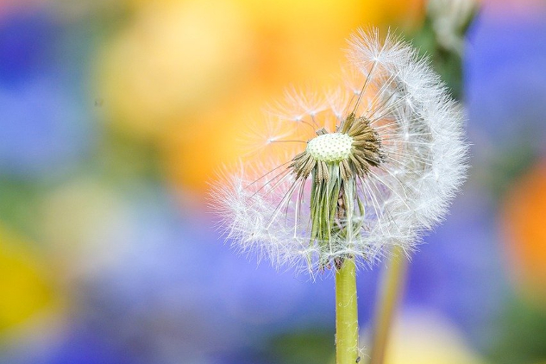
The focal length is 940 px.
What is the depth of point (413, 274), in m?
0.186
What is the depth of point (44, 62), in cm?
18.6
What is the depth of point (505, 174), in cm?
18.5
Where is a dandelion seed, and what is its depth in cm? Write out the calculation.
Position in the image: (349, 165)
Edges: (242, 251), (444, 89)
Apparent size = √((444 − 242)² + (251 − 89)²) = 259 px
Physical size ≈ 4.2 cm
Distance from the camera = focal length × physical size ÷ apparent size = 940 × 4.2 ÷ 259 = 15.2 cm
